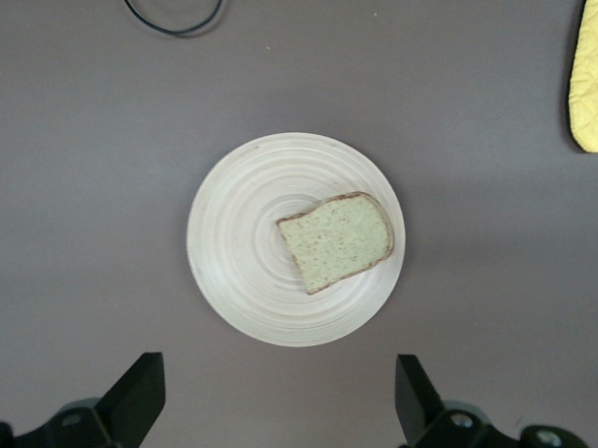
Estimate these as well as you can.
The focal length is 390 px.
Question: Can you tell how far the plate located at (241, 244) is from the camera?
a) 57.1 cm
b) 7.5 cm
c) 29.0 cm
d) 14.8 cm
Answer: a

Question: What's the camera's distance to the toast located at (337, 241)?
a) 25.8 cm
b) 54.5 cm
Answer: b

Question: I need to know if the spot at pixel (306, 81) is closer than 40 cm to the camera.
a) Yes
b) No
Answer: b

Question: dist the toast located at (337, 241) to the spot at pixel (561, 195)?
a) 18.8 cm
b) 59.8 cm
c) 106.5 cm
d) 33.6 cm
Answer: d

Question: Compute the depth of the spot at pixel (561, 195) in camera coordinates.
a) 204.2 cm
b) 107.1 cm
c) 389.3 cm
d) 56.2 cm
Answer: d

